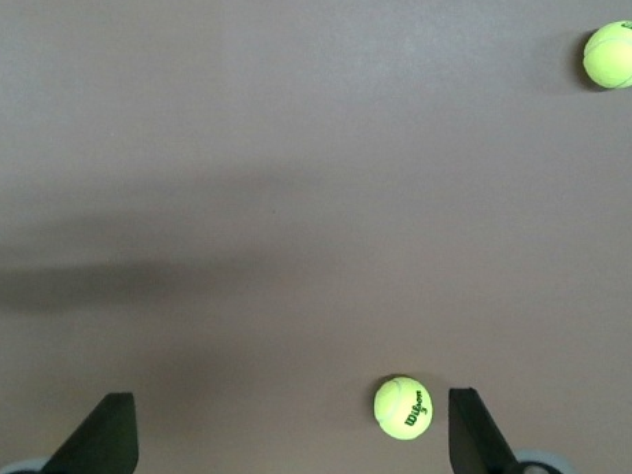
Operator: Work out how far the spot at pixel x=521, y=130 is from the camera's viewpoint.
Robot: 22.7 in.
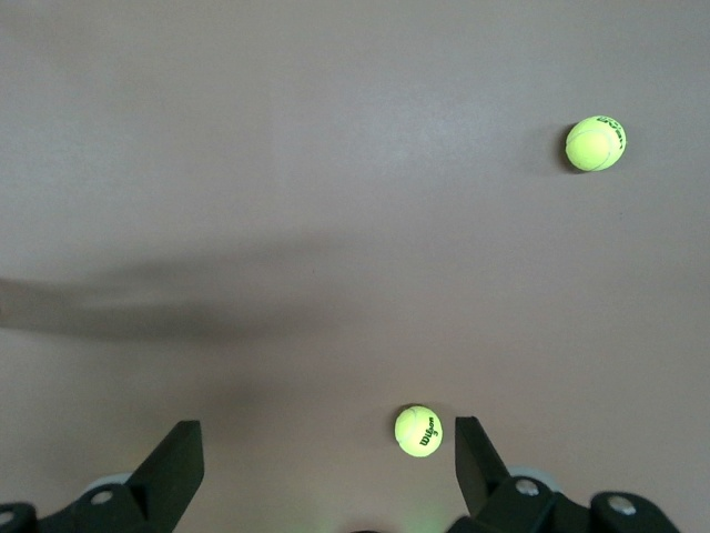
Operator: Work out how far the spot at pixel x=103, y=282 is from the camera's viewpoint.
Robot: 23.7 in.
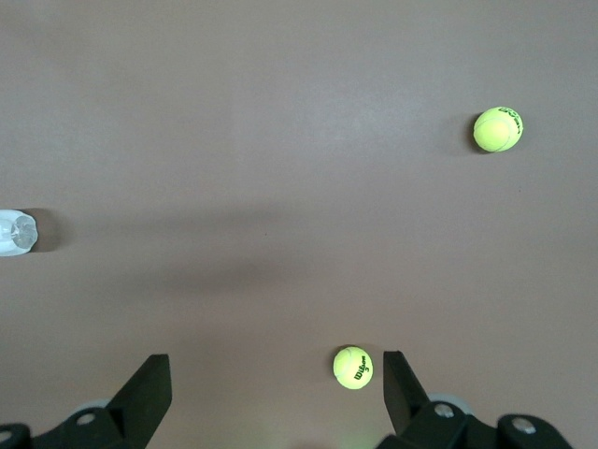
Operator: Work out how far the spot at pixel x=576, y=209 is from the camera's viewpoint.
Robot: 23.8 in.
